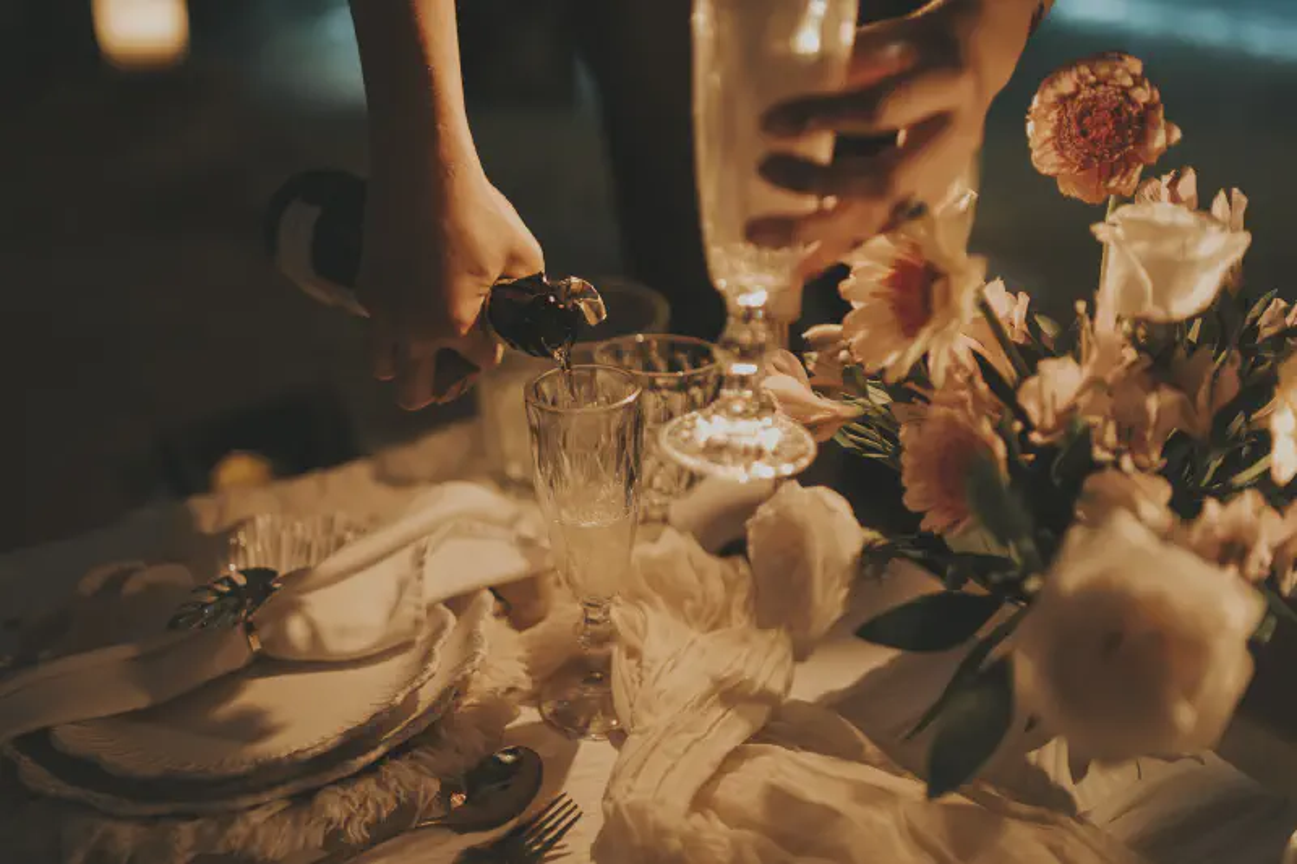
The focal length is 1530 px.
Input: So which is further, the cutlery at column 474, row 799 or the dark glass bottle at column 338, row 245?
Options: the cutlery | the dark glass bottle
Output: the dark glass bottle
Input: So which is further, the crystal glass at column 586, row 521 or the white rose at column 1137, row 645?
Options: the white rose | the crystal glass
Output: the crystal glass
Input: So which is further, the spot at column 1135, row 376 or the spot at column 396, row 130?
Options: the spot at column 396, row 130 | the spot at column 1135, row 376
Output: the spot at column 396, row 130
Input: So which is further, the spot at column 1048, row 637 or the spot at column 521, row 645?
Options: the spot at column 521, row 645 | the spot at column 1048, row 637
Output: the spot at column 521, row 645
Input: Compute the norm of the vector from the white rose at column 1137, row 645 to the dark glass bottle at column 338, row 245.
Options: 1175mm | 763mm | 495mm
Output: 495mm
